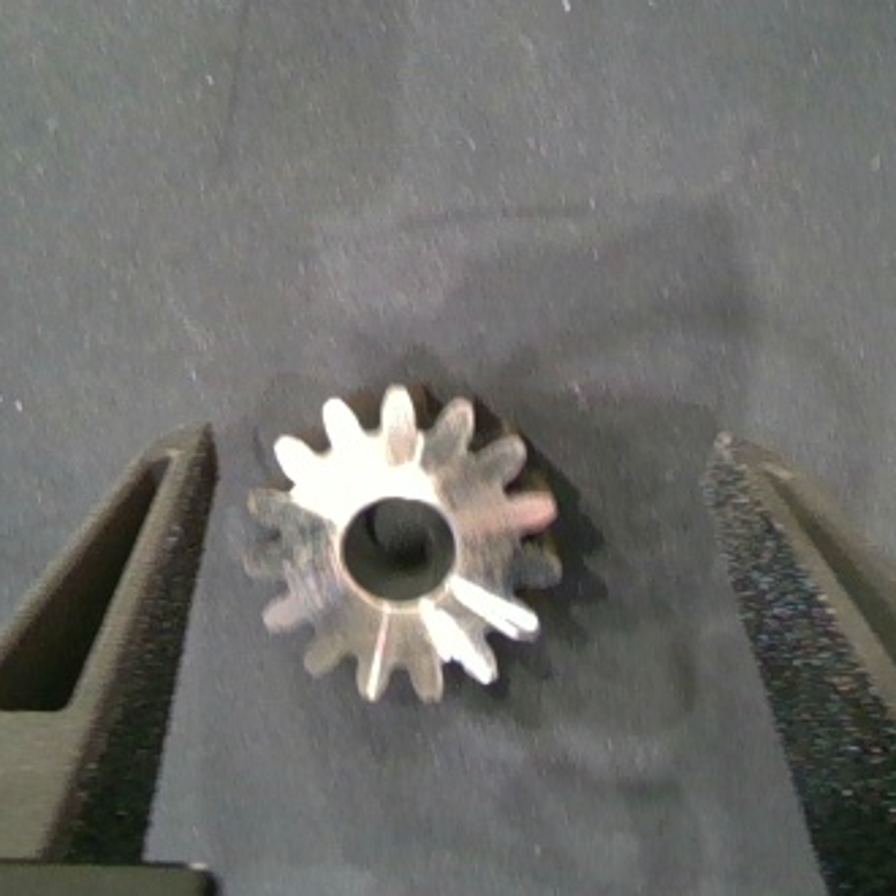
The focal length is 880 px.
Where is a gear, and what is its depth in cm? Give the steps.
Pixel: (397, 552)
Edges: (264, 544), (544, 544)
Size in the image = 544 - 264 = 280 px
Actual size: about 3.8 cm
Depth = focal length * actual size / size in the image = 880 * 3.8 / 280 = 11.9 cm
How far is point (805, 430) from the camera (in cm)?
13.3
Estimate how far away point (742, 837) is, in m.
0.145
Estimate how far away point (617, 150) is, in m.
0.128
